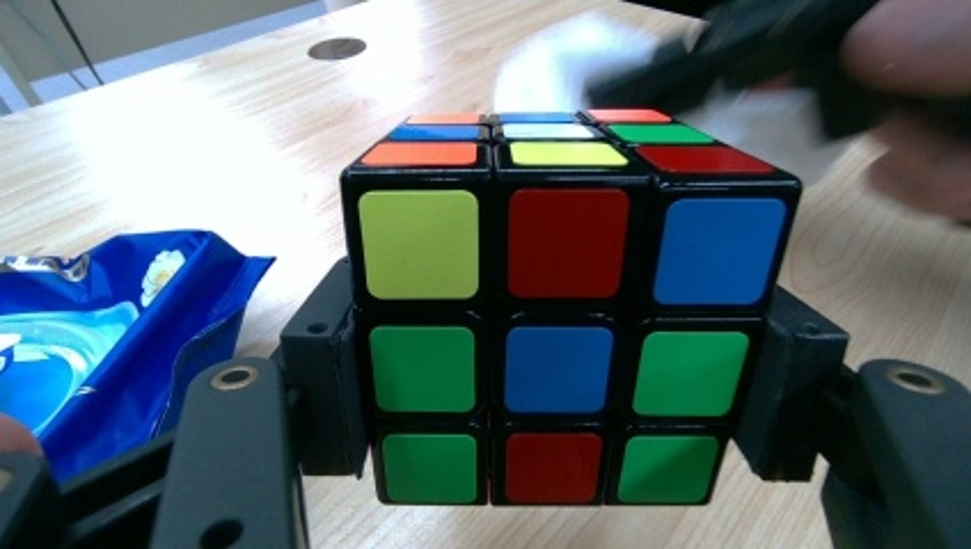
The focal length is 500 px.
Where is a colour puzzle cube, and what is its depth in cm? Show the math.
Pixel: (569, 236)
Opposite edges: (356, 307), (766, 307)
Size in pixels = 766 - 356 = 410 px
True size ≈ 6.0 cm
Distance = focal length · true size / size in pixels = 500 · 6.0 / 410 = 7.3 cm
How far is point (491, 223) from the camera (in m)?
0.068
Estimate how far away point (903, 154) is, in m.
0.158
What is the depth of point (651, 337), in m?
0.074
